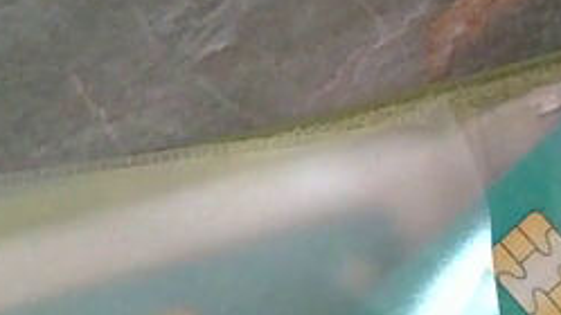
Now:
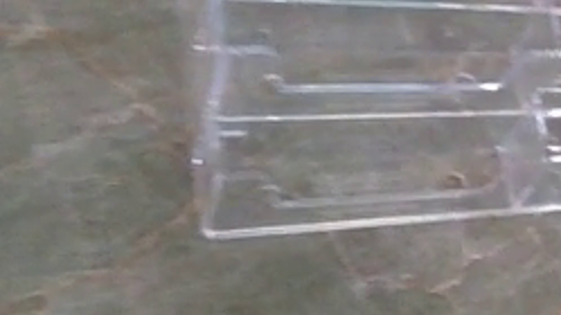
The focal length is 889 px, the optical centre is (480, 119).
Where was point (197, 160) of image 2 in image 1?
out of view
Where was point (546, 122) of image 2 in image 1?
out of view
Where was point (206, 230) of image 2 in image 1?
out of view
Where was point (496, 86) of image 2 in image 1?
out of view
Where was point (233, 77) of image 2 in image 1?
out of view
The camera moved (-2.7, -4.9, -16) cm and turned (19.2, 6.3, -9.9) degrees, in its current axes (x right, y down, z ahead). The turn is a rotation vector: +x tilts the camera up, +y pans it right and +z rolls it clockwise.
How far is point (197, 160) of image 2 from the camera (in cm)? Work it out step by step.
Match in image 1: out of view, so can't triangulate
Depth by eye ~ 25.6 cm
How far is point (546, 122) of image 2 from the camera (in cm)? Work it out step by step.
Match in image 1: out of view, so can't triangulate
Depth by eye ~ 31.4 cm
